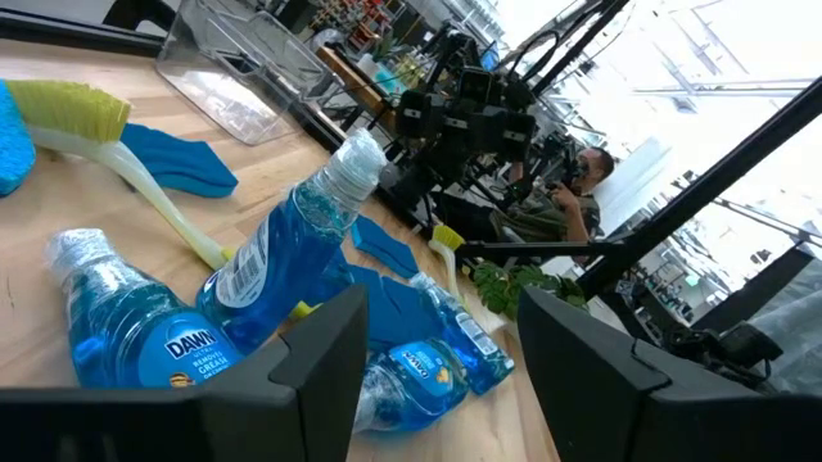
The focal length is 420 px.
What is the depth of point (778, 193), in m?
3.595
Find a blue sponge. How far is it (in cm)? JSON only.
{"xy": [186, 168], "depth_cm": 38.2}
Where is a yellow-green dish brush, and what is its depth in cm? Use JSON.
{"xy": [75, 117], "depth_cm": 28.6}
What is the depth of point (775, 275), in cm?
237.5
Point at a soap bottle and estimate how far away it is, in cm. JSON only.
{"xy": [249, 294], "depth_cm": 25.0}
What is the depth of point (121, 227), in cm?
29.5
